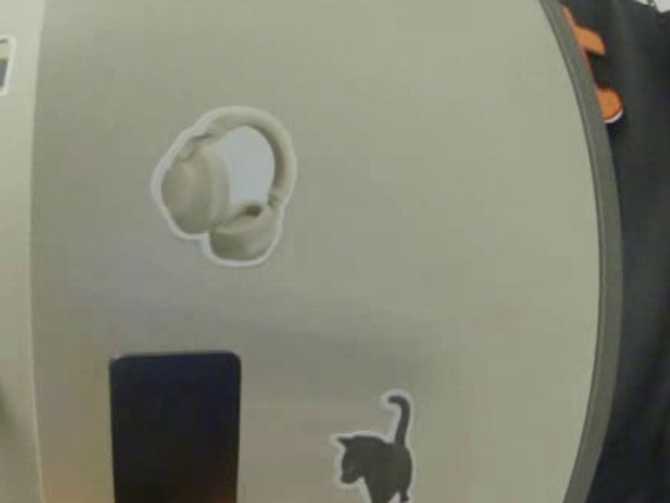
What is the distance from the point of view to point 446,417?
0.598 feet

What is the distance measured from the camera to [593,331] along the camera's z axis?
0.21m

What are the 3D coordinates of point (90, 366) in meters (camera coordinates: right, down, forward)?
(-0.070, 0.038, 0.130)

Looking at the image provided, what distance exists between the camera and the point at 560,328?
8.12 inches

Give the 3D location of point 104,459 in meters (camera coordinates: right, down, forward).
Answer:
(-0.067, 0.071, 0.128)

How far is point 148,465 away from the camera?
0.322 feet

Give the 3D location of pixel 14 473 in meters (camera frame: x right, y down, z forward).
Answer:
(-0.115, 0.093, 0.141)

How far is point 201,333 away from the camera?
0.15m

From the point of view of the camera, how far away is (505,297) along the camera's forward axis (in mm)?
195

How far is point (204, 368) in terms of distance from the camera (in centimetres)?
10.7

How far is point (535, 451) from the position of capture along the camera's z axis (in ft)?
0.66

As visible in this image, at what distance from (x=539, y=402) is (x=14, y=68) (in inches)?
10.53

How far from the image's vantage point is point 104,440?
12.9 cm
